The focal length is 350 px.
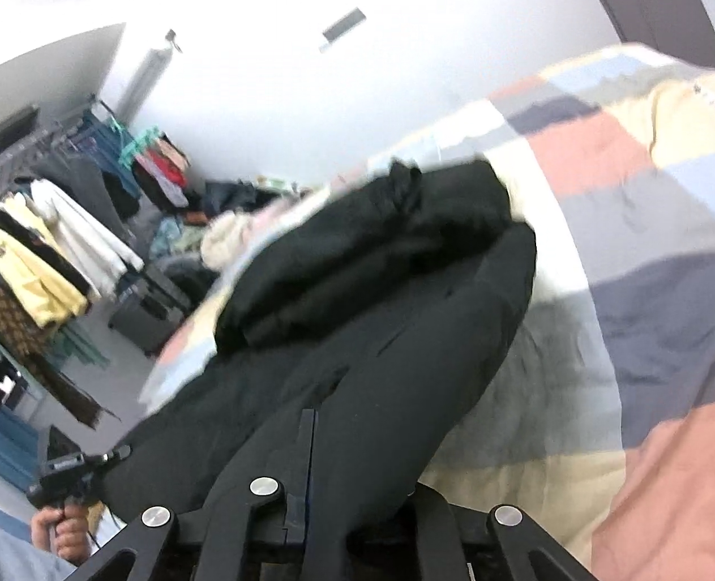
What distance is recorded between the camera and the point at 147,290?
182.5cm

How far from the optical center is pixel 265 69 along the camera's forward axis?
66.92 inches

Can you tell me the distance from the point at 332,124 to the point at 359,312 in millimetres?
1822

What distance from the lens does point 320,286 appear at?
41.3 centimetres

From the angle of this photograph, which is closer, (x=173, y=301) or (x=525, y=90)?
(x=525, y=90)

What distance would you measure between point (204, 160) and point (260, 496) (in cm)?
253.4

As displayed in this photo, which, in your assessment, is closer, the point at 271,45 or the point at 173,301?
the point at 271,45

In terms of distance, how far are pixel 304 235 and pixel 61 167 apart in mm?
1808

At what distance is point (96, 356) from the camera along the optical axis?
1.469 metres

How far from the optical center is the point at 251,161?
2138mm

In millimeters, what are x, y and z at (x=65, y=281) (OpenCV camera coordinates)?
(-1174, -74, 1046)

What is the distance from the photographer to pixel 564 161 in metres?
0.430

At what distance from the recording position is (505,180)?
50.0cm

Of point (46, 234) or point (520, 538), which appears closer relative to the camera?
point (520, 538)

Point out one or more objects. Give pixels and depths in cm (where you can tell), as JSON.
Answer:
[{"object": "clothes rack", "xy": [17, 246]}, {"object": "jacket", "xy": [385, 319], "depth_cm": 35.0}]

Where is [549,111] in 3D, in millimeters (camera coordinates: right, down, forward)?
(400, -376, 565)

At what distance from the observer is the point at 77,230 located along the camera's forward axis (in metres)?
1.250

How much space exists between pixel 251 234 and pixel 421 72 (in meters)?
1.371
